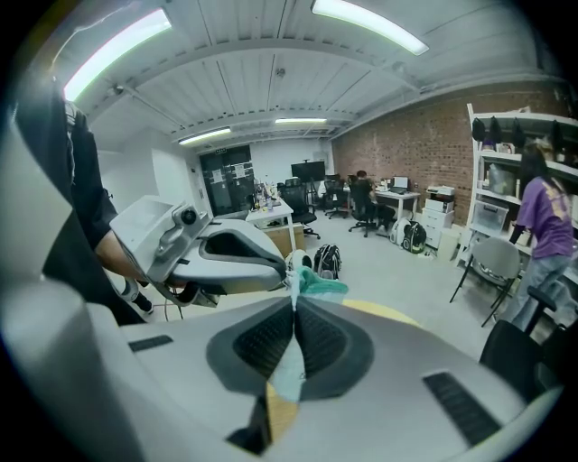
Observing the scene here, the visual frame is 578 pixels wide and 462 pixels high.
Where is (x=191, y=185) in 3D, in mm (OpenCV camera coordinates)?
(-3173, -1339, 3488)

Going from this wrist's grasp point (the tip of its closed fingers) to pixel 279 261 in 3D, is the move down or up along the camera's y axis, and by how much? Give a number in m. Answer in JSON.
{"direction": "up", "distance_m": 0.023}

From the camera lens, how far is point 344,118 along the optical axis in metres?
3.089

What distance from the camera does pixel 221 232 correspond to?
15.0 centimetres

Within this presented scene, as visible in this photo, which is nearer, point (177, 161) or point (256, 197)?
point (256, 197)

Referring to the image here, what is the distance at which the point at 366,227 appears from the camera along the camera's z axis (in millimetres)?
2534

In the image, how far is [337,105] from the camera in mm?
2618

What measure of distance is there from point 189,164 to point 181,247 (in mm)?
4985

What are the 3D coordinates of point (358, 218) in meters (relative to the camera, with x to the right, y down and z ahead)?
(1.237, -0.197, 2.498)

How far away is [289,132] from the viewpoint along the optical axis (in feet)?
13.500

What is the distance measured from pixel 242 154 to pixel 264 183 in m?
2.717

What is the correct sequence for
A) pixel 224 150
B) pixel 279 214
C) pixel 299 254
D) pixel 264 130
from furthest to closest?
pixel 224 150 > pixel 264 130 > pixel 279 214 > pixel 299 254

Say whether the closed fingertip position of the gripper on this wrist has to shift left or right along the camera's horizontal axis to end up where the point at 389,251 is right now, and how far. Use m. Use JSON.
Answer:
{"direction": "right", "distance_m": 1.507}

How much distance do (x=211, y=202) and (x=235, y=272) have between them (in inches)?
223.48

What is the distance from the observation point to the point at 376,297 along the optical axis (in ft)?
3.974

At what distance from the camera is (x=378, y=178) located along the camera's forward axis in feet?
10.234

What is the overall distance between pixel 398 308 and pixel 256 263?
1566 millimetres

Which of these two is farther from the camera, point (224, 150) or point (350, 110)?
point (224, 150)

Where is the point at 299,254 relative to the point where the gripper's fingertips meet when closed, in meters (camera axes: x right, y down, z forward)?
(0.063, 0.225, 1.379)

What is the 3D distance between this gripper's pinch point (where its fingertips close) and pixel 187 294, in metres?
0.122

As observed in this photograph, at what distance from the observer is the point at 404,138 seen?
207.7 cm

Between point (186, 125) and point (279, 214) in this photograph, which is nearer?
point (279, 214)

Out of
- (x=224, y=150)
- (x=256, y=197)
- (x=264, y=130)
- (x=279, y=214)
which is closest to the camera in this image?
(x=279, y=214)

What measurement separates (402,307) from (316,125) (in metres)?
4.774

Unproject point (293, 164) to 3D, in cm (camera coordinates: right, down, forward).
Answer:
(-1.3, -230.3, 459.5)

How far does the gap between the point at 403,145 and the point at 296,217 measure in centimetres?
278.8

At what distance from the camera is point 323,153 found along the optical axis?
15.956ft
